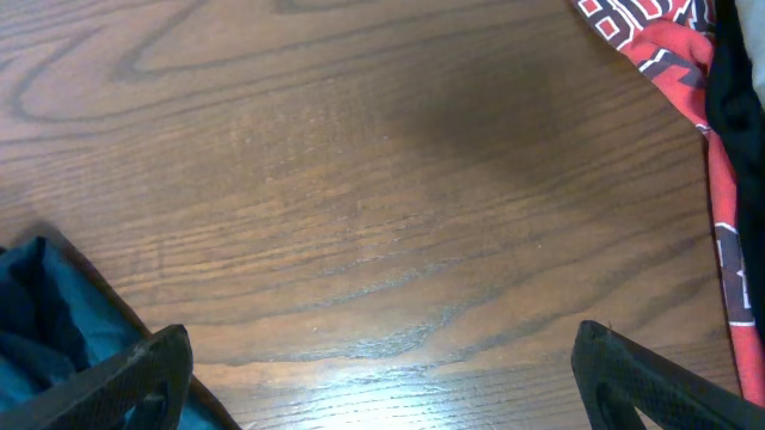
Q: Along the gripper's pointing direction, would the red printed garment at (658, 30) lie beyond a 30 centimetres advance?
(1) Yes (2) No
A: 2
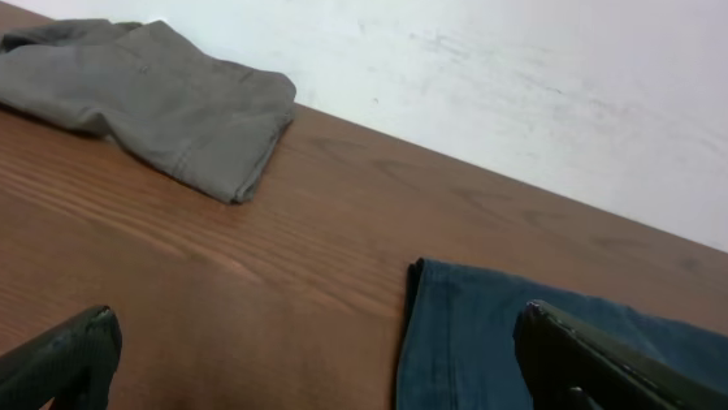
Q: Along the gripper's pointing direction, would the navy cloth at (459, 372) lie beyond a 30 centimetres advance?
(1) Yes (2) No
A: 2
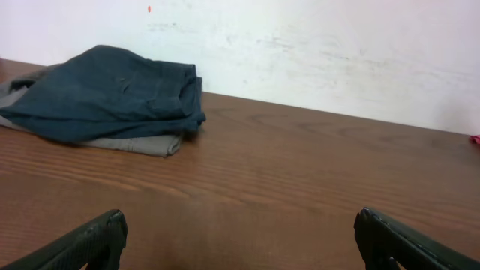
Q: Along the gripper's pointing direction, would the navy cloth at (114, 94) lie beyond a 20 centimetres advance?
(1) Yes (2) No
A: 1
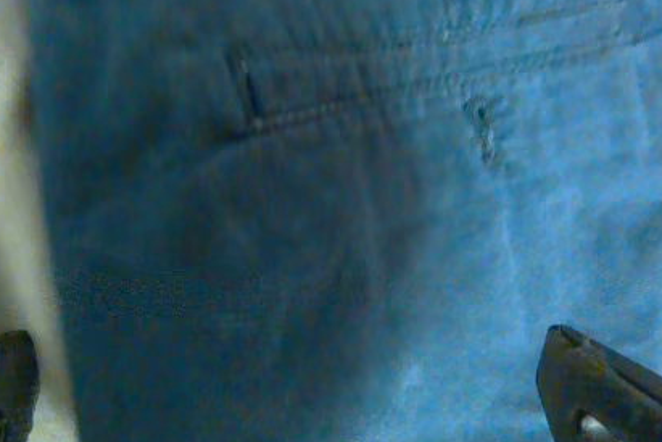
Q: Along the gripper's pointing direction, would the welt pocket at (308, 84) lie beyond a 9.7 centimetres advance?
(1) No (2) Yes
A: 1
